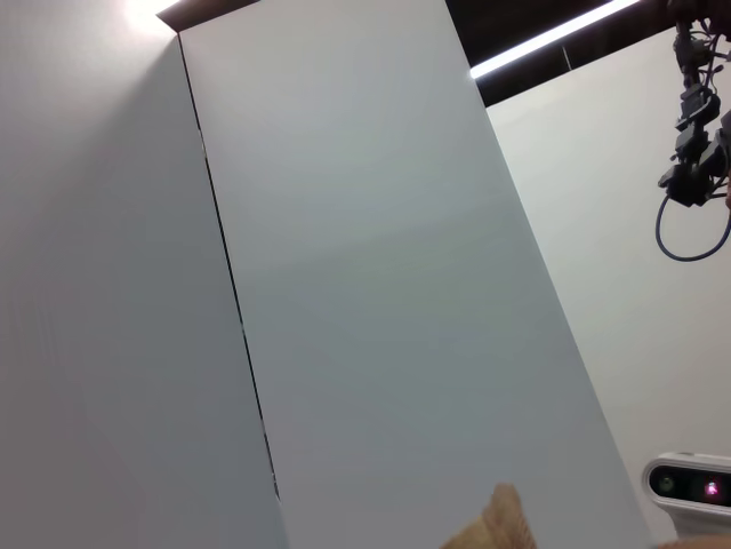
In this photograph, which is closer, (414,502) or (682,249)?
(414,502)

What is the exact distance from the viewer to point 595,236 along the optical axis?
281.7 centimetres

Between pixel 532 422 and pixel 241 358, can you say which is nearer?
pixel 532 422

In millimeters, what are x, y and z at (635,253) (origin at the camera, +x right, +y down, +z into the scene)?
(1082, -94, 2732)

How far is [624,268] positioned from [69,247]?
7.949ft

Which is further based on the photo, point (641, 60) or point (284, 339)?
point (641, 60)

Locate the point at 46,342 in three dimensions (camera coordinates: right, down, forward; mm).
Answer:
(-279, 58, 628)

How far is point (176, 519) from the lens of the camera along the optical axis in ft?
2.297

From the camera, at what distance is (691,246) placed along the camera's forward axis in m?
2.588

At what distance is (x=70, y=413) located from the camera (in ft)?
2.043

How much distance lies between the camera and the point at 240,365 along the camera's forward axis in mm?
928

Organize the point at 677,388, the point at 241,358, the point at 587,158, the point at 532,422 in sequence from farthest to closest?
1. the point at 587,158
2. the point at 677,388
3. the point at 241,358
4. the point at 532,422

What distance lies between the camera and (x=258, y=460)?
88.8 centimetres

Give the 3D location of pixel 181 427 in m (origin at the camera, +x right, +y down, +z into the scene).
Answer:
(-0.192, 0.163, 0.762)

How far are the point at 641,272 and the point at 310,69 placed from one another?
204.2cm

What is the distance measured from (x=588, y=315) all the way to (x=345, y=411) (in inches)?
79.88

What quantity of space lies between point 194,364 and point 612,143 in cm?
251.8

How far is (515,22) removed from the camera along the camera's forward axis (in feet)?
15.033

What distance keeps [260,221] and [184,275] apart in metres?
0.165

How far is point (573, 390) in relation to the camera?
833mm

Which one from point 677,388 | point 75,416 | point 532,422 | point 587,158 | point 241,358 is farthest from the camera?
point 587,158

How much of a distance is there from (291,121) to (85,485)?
60.4 centimetres

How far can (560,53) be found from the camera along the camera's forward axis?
174.25 inches
